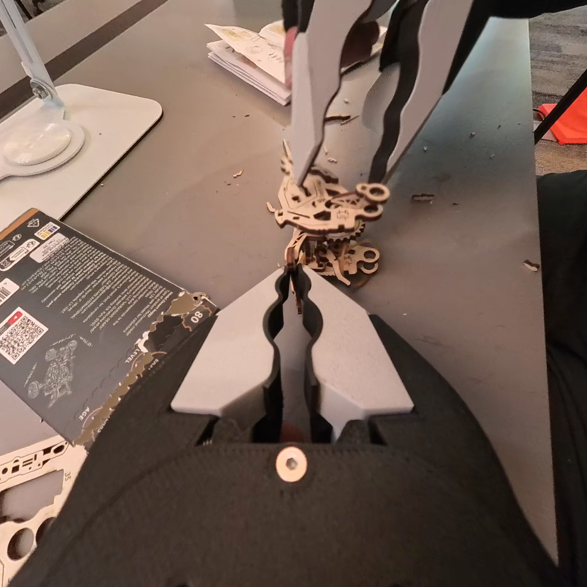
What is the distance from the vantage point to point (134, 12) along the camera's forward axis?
1.341 feet

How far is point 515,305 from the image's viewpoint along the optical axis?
0.17 metres

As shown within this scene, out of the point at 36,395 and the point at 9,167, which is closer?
the point at 36,395

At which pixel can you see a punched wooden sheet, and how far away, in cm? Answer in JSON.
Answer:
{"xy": [28, 492], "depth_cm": 13.6}

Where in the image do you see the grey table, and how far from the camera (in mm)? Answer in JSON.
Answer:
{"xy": [190, 190], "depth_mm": 232}

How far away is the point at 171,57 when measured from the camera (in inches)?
13.45

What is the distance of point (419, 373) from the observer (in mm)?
72

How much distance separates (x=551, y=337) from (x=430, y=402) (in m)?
0.18

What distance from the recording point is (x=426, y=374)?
0.07 meters

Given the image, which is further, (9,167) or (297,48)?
(9,167)

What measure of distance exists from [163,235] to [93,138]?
16.5 cm

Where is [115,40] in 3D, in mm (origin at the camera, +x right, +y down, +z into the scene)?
(-266, -378, 368)

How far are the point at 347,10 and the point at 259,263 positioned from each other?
0.469ft

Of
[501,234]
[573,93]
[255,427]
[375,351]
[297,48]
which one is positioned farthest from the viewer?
[573,93]

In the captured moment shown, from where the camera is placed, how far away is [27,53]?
9.49 inches

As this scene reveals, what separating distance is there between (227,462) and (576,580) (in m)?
0.20

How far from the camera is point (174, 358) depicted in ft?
0.25

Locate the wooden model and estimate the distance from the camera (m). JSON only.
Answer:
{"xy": [330, 206], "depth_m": 0.148}

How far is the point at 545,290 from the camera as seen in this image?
0.20 metres

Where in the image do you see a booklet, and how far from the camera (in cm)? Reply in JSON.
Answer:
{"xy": [254, 63], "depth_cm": 30.4}

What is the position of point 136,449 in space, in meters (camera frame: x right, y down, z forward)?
(-0.035, 0.035, 0.055)

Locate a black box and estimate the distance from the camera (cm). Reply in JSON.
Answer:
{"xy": [79, 317], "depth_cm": 15.0}
